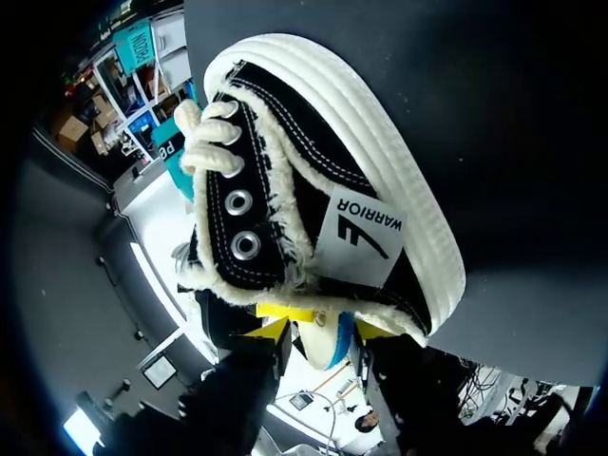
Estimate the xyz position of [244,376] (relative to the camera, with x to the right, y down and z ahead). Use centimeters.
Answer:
(-2.5, 4.6, 5.4)

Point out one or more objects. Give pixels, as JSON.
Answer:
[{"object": "insole", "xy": [328, 344]}]

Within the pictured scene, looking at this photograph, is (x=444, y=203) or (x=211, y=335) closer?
(x=444, y=203)

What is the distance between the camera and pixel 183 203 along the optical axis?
247.0cm

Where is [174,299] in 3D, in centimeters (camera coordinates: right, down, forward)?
(-205.6, 83.3, 225.8)

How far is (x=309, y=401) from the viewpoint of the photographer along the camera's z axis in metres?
2.398

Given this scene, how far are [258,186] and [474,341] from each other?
7.92 inches

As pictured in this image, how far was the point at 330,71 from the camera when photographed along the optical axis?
0.227 ft

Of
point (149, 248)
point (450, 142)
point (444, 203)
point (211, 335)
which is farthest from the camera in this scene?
point (149, 248)

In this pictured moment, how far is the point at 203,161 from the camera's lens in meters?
0.074

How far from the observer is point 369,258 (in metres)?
0.080

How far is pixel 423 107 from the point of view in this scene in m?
0.063

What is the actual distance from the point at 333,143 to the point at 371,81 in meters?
0.043

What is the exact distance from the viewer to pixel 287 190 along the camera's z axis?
7.8 cm

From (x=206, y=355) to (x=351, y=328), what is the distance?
318.6 centimetres

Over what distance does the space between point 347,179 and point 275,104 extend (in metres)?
0.049

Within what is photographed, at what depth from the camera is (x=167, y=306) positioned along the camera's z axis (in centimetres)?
218.4
